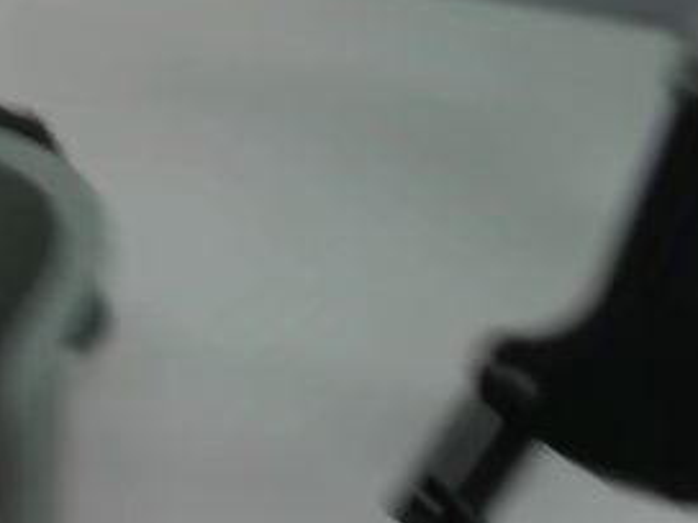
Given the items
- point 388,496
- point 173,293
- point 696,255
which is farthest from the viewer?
point 173,293

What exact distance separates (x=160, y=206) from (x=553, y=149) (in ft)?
0.60

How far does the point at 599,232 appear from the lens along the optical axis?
65.7 cm

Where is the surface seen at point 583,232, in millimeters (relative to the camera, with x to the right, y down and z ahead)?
(99, -12, 656)

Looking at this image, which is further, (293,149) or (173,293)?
(293,149)

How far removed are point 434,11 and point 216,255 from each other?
0.23m

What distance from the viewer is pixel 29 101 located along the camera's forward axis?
703mm

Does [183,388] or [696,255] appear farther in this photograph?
[183,388]

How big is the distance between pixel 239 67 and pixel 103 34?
2.77 inches

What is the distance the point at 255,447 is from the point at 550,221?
188 millimetres

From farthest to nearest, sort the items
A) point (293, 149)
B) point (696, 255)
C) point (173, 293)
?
point (293, 149) > point (173, 293) > point (696, 255)

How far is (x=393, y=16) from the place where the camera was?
2.584 ft

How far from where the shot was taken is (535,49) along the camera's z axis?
30.44 inches

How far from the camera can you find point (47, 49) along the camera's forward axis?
0.74 meters

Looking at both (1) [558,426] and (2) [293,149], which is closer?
(1) [558,426]

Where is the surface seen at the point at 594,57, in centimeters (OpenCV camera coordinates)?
(12.1, -10.1, 77.1)

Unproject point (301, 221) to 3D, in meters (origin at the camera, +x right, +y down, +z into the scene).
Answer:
(-0.020, -0.017, 0.646)

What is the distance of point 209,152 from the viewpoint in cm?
68.0

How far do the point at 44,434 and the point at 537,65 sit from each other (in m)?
0.50

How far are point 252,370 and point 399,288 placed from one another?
0.253 feet

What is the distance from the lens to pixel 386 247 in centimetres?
63.7

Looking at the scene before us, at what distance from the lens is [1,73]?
2.362ft

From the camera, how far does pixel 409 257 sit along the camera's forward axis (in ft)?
2.08
